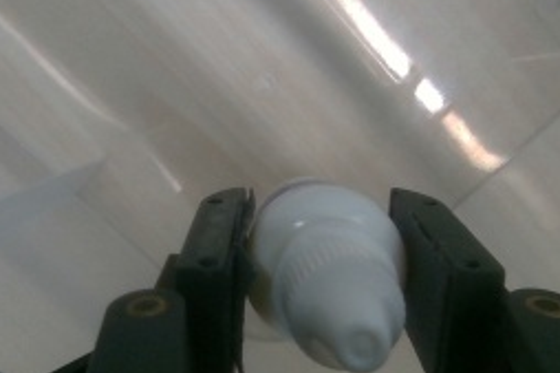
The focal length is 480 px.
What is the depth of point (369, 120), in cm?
15.5
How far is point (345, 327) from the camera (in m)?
0.069
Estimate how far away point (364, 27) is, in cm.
14.7
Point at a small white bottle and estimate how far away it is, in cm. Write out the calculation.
Position in the image: (327, 243)
Edges: (259, 275), (402, 275)
Size in pixels = 402 - 259 = 143 px
True size ≈ 2.5 cm
Distance = focal length × true size / size in pixels = 480 × 2.5 / 143 = 8.4 cm
